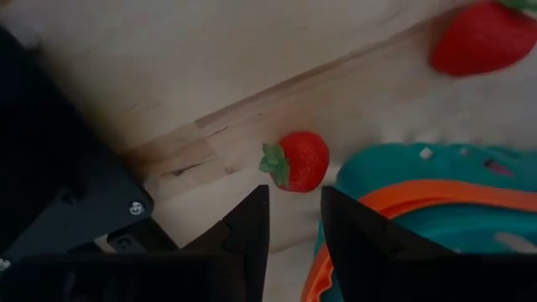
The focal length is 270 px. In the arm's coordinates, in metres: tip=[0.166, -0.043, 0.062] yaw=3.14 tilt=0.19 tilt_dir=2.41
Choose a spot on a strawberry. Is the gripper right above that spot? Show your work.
Strawberry: at (295, 161)
Going straight down, the gripper lands at: (277, 150)
Gap right in the image ≈ 0.011 m
Gap up in the image ≈ -0.010 m
Image right, in the arm's axes = (cos(yaw), sin(yaw)) = (cos(3.14), sin(3.14)) = (-1.000, 0.002)
Image up, in the arm's axes = (-sin(yaw), cos(yaw)) = (-0.002, -1.000)
Move = gap right × image right + gap up × image up = 0.011 × (-1.000, 0.002) + (-0.010) × (-0.002, -1.000) = (-0.011, 0.010) m
Target = tip + move = (0.166, -0.043) + (-0.011, 0.010) = (0.155, -0.033) m
Distance to move = √((-0.011)² + 0.010²) = 0.015 m
Lined up (within 0.02 m)? 0.015 < 0.02, so yes
